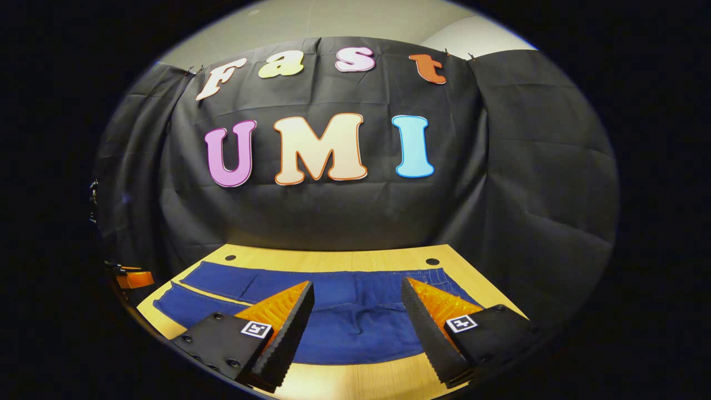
> Judging from the image, how far is point <384, 146> from point <331, 114>?
A. 45.7 cm
B. 27.0 cm
C. 77.3 cm
B. 27.0 cm
> Need the closer of point <459, 189> and point <331, 114> to the camera.
A. point <331, 114>
B. point <459, 189>
A. point <331, 114>
> Give me the range from the camera to point <401, 189>.
A. 130.3 cm
B. 72.5 cm
C. 234.3 cm
D. 421.3 cm
B. 72.5 cm
> How much distance separates the camera from point <496, 184>?
A. 125.2 cm
B. 221.7 cm
C. 39.9 cm
D. 70.7 cm
D. 70.7 cm
> Find the real distance, not the image one, between point <496, 184> and point <459, 189>.
A. 24.0 cm
B. 72.0 cm
C. 41.6 cm
D. 124.6 cm
A. 24.0 cm
> Which sits further from the lens, point <486, 181> or point <245, 292>?
A. point <245, 292>
B. point <486, 181>
B. point <486, 181>
> Could you tell me how far apart point <245, 292> and point <401, 189> really are?
A. 23.0 cm
B. 40.9 cm
C. 72.7 cm
D. 13.0 cm
C. 72.7 cm
> Give me the depth of point <384, 146>.
A. 145.5 cm
B. 69.0 cm
B. 69.0 cm
